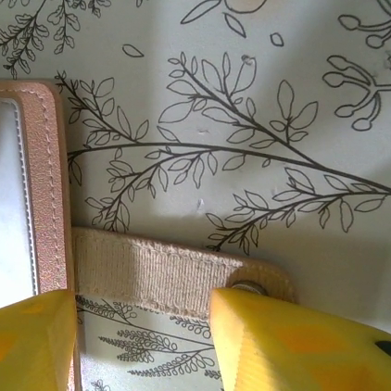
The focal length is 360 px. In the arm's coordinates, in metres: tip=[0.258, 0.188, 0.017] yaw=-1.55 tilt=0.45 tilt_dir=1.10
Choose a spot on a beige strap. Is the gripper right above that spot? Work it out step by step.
Beige strap: pixel (149, 271)
Going straight down, the gripper lands at: (158, 290)
Error right in the picture: about -0.002 m
Error up in the picture: about 0.005 m
Picture right, in the arm's axes = (cos(yaw), sin(yaw)) = (cos(-1.55), sin(-1.55)) = (0.021, -1.000)
Picture up, in the arm's axes = (-sin(yaw), cos(yaw)) = (1.000, 0.021)
Move = error right * picture right + error up * picture up = -0.002 * (0.021, -1.000) + 0.005 * (1.000, 0.021) = (0.005, 0.002) m
Target = tip + move = (0.258, 0.188) + (0.005, 0.002) = (0.263, 0.190) m
Distance to move = sqrt(0.005^2 + 0.002^2) = 0.005 m
Lined up (within 0.02 m)? 0.005 < 0.02, so yes
